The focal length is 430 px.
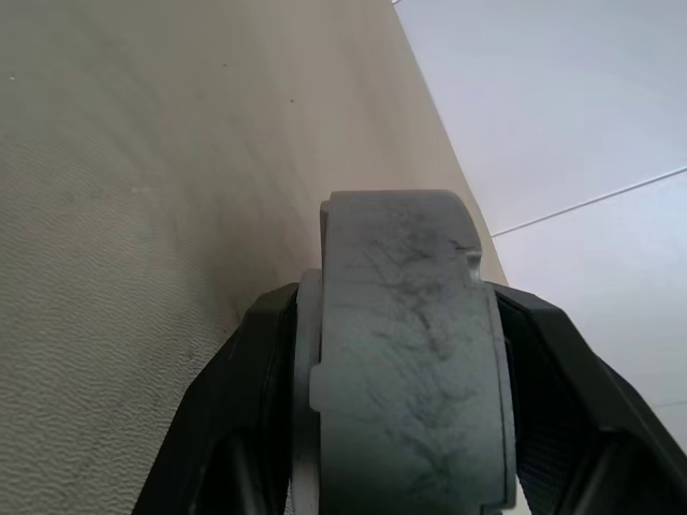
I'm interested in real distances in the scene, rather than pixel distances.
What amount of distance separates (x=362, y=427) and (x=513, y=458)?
0.02m

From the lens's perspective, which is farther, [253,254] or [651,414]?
[253,254]

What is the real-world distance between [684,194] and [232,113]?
75.5 centimetres

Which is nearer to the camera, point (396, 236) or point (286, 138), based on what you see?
point (396, 236)

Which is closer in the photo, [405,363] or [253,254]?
[405,363]

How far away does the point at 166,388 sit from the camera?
0.312ft

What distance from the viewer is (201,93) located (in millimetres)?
153

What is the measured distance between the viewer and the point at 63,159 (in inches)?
3.79

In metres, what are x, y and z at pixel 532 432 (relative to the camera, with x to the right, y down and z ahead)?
(0.031, 0.029, 0.069)

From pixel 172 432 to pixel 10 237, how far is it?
53 mm

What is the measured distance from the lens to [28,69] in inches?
3.83

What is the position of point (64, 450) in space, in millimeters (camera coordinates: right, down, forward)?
(-51, 35, 76)

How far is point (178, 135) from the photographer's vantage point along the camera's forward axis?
0.437 ft

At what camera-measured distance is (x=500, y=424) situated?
6.2 centimetres

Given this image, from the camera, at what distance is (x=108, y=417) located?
3.29 inches

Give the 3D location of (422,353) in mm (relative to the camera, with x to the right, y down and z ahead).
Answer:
(12, 15, 65)

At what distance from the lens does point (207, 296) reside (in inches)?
4.57

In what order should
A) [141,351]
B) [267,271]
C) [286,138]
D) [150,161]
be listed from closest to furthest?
[141,351] → [150,161] → [267,271] → [286,138]

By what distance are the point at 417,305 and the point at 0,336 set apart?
0.07 metres

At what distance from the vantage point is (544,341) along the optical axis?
0.224ft

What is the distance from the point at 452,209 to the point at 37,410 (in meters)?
0.09

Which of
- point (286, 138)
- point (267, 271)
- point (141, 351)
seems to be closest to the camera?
point (141, 351)

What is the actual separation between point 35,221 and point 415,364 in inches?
3.17
